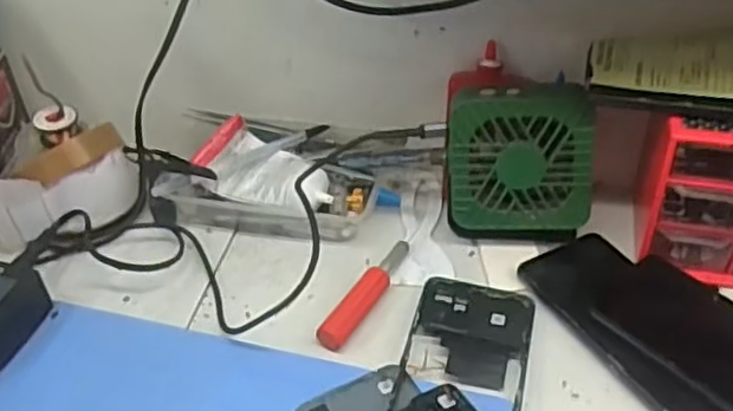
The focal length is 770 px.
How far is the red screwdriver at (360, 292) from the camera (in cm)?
52.7
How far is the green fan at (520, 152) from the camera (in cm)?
54.5
